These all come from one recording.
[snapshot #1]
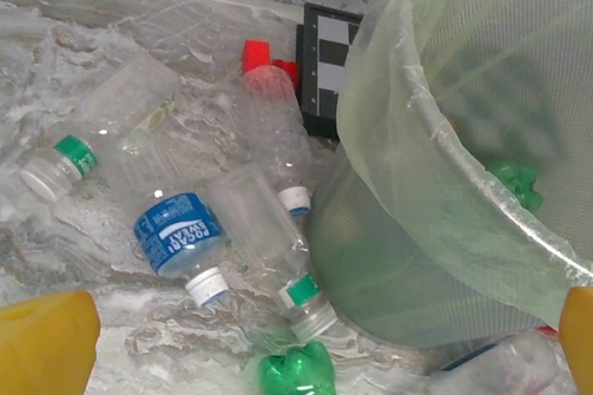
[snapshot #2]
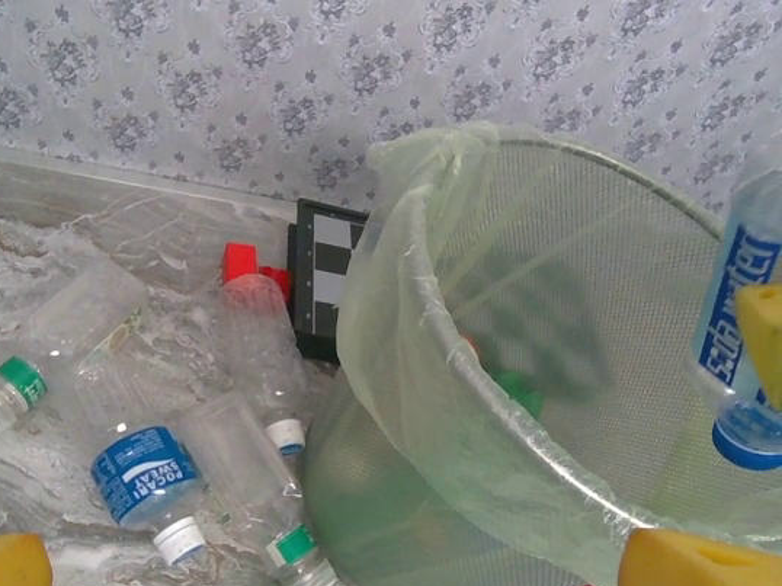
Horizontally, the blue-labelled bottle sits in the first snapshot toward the left.
